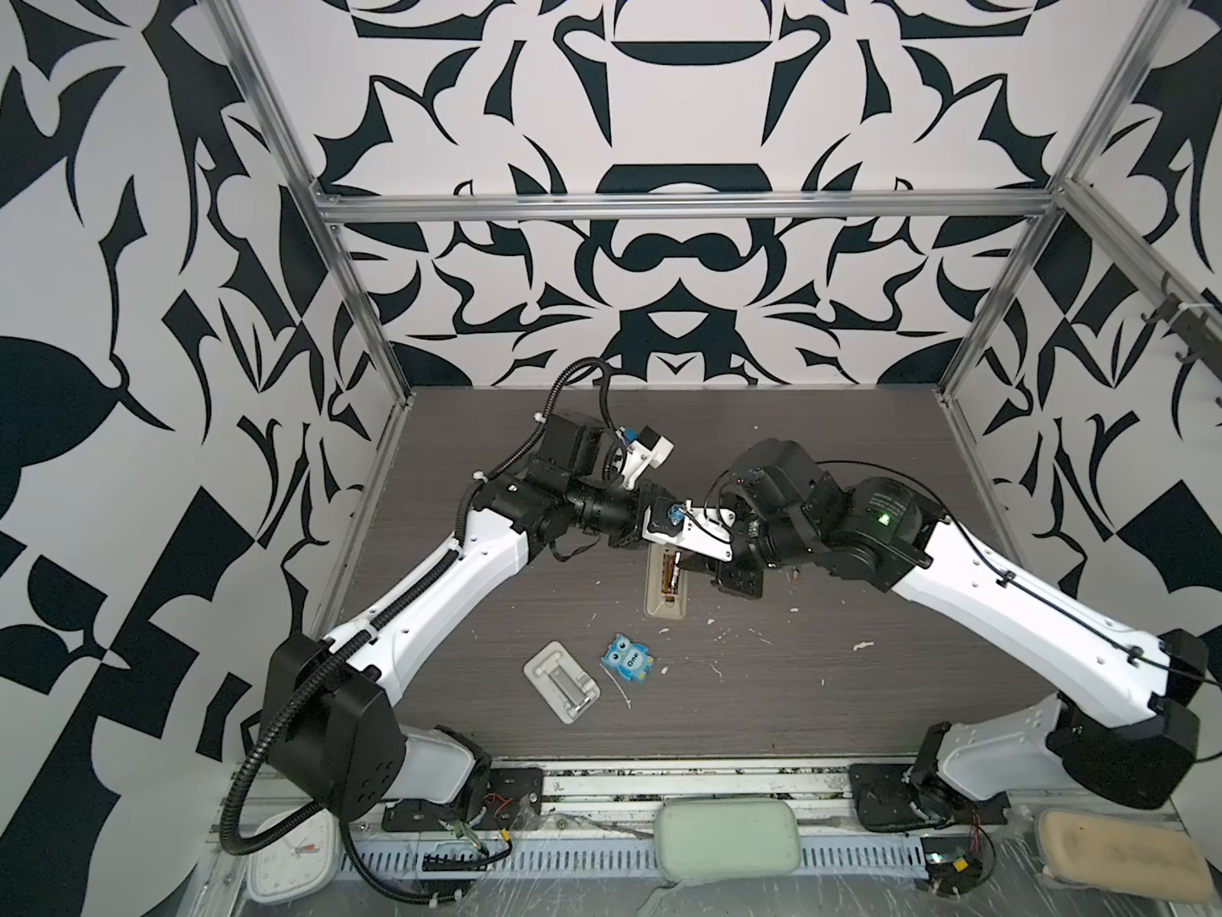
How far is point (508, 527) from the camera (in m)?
0.541
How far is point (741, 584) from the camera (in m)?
0.588
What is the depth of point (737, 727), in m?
0.811
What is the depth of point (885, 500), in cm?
47.1
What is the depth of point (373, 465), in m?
1.176
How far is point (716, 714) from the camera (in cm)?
82.7
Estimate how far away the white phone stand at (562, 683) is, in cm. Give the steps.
Edge pixels: (534, 655), (590, 711)
Real size ≈ 11.5 cm
Size in pixels = √((590 − 534)² + (711 − 655)²) = 79 px
Focal length ≈ 580 px
Depth = focal length × real size ÷ size in pixels = 580 × 11.5 ÷ 79 = 84.4 cm
